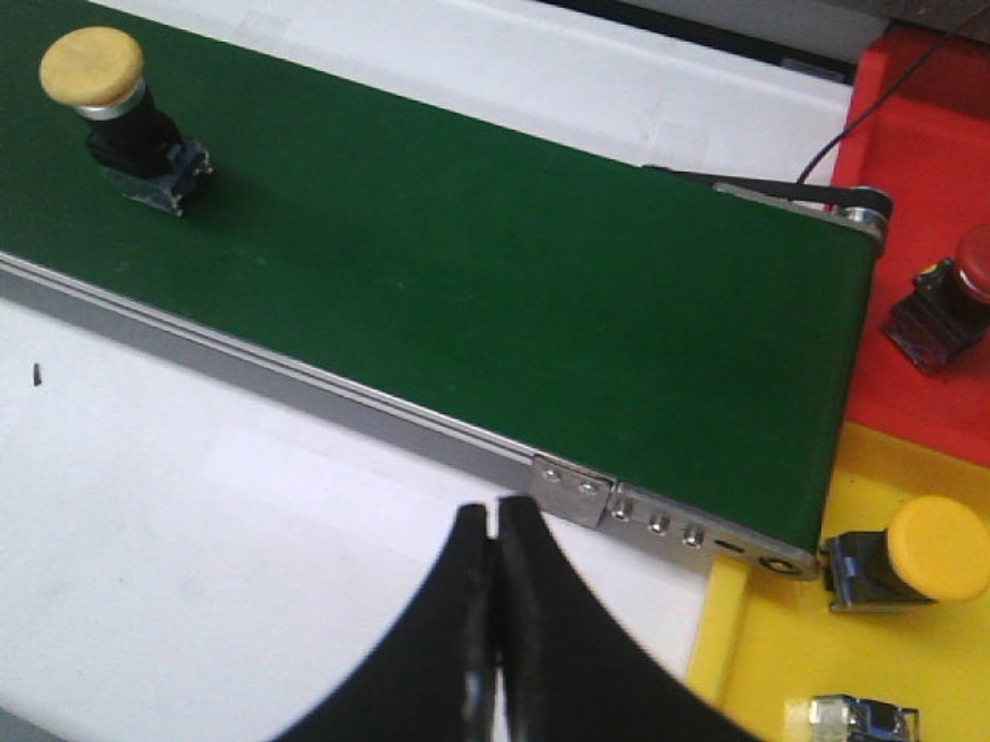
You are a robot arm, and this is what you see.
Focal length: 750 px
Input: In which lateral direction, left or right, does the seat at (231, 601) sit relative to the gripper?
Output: I don't see the seat anywhere in the frame.
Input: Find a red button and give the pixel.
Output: (947, 302)
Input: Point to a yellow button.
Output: (927, 551)
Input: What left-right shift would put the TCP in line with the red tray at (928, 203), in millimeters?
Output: Roughly 243 mm to the right for the red tray at (928, 203).
